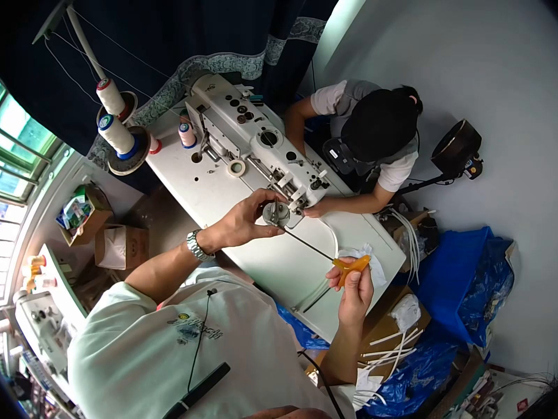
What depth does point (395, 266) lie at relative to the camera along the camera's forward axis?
2.716 feet

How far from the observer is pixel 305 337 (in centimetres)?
108.9

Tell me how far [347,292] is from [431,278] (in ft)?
4.389

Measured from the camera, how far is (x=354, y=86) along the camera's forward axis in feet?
2.035

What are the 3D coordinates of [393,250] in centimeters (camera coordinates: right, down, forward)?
(50.7, 17.9, 84.7)

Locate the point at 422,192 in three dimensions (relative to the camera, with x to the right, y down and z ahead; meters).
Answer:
(1.039, -0.129, 1.301)

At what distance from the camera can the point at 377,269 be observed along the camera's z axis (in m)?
0.794

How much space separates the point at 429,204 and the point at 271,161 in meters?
1.326

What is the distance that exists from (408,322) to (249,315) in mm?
1001

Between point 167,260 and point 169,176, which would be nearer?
point 167,260

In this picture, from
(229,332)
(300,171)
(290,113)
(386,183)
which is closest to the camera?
(229,332)

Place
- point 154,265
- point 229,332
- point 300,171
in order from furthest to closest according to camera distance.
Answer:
point 300,171, point 154,265, point 229,332

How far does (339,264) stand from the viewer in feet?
1.158

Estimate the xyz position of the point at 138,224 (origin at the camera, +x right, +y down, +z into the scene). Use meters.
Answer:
(-1.027, 0.103, 1.316)

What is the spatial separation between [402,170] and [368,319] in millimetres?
956

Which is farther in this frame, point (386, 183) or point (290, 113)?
point (290, 113)

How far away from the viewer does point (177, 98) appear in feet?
2.545

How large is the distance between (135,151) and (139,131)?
4.9cm

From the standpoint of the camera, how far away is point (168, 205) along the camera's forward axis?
142.0 centimetres

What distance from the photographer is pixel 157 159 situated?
2.381 feet

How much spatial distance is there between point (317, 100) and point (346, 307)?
691mm

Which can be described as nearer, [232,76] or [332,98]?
[332,98]

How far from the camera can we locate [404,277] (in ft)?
4.013
